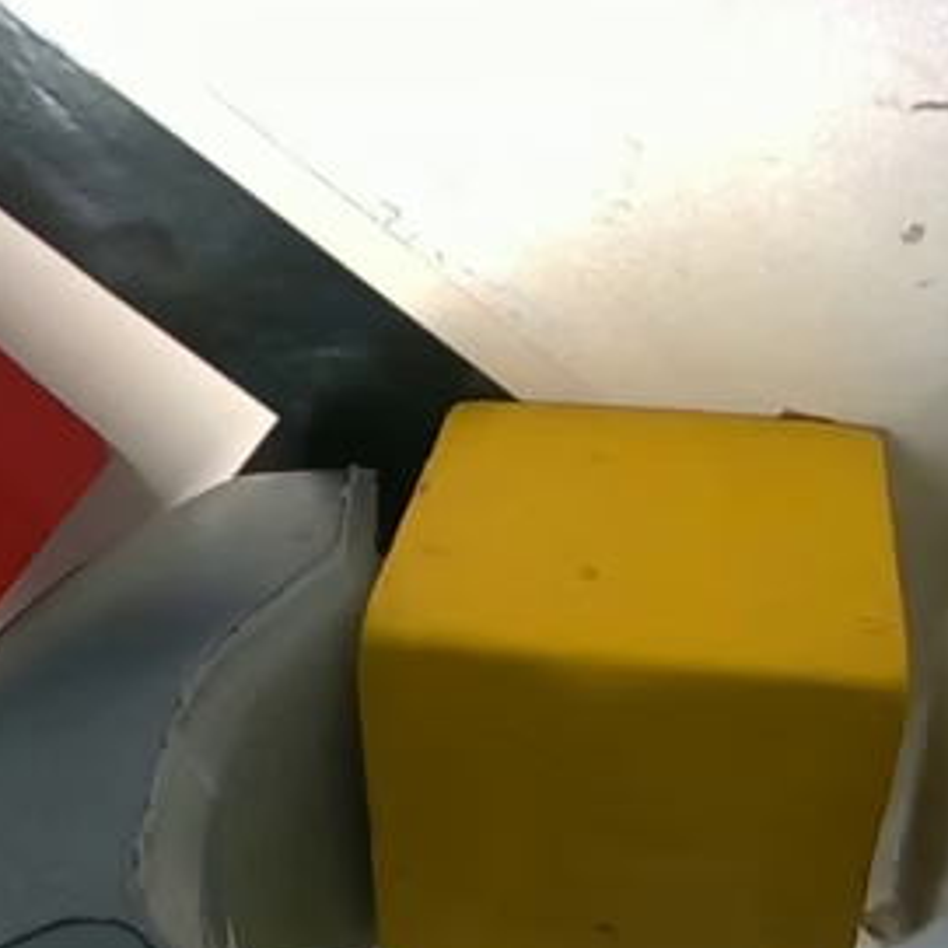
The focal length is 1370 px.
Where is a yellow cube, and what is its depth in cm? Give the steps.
Position in the image: (634, 669)
Endpoints: (362, 694), (903, 724)
Size in the image = √((903 − 362)² + (724 − 694)²) = 542 px
Physical size ≈ 3.9 cm
Distance = focal length × physical size ÷ size in the image = 1370 × 3.9 ÷ 542 = 9.9 cm
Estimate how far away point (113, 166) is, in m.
0.130
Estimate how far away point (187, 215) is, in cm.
13.1
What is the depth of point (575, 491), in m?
0.117
